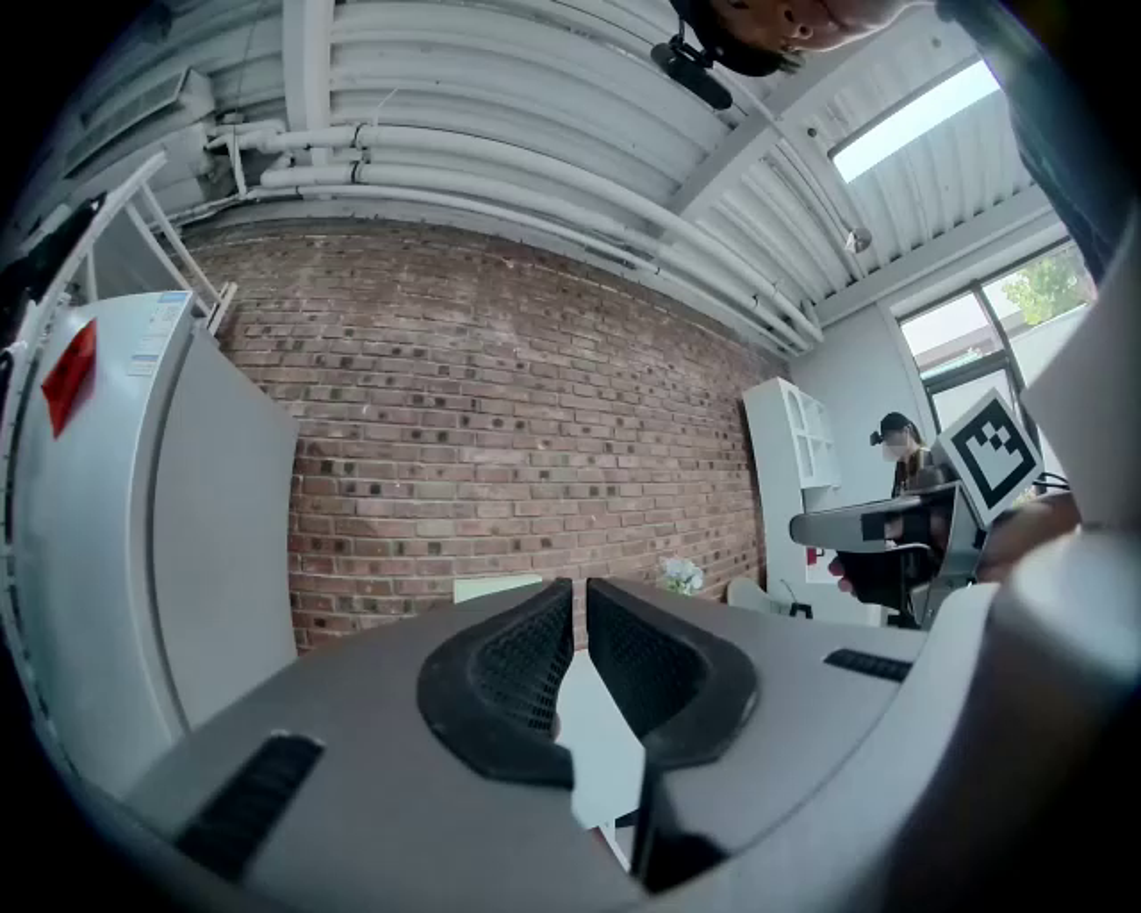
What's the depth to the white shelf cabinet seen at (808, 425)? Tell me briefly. The white shelf cabinet seen at (808, 425) sits about 153.1 centimetres away.
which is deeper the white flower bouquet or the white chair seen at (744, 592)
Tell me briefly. The white chair is further away.
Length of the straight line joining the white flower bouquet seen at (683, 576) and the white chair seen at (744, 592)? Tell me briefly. About 70.5 centimetres, straight-line.
